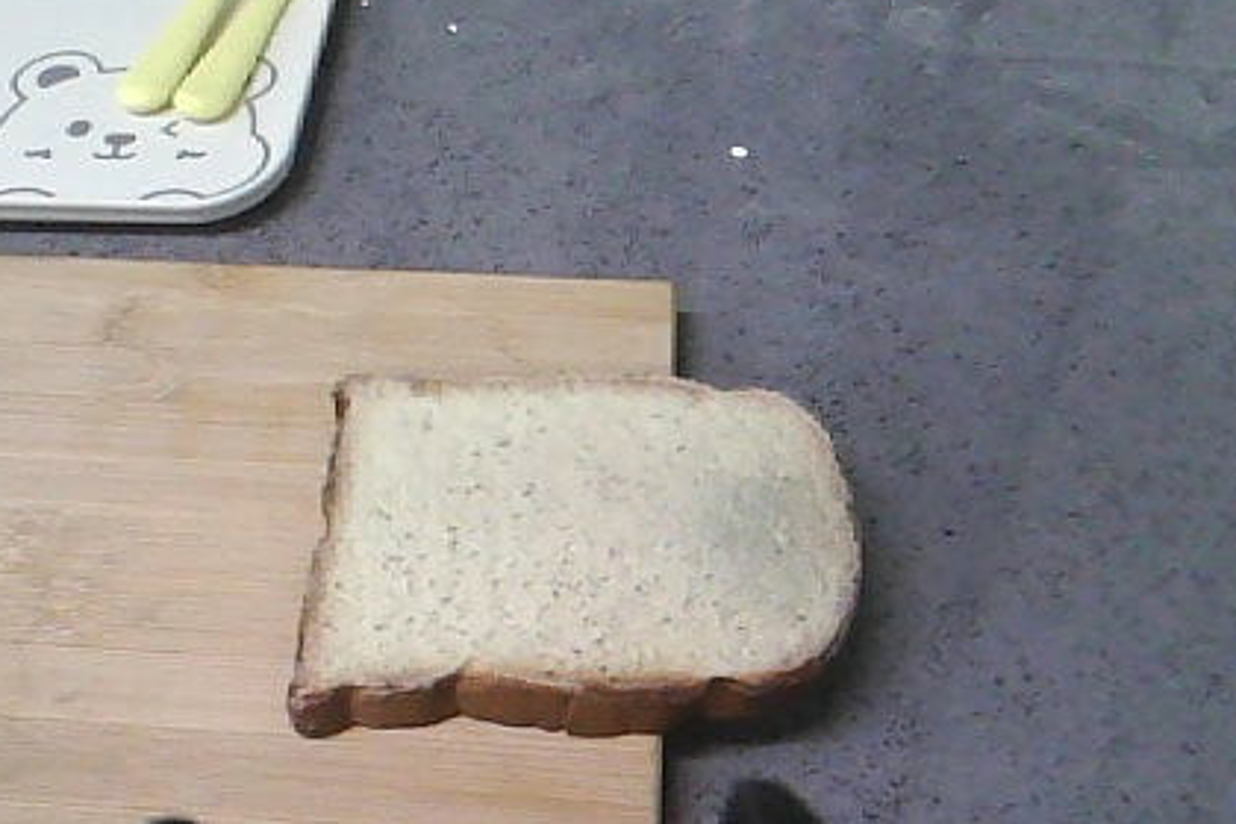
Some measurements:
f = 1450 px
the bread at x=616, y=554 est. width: 13.7 centimetres
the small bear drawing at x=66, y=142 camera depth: 54.4 centimetres
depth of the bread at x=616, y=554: 36.8 centimetres
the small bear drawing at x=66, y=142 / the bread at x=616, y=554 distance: 29.6 centimetres
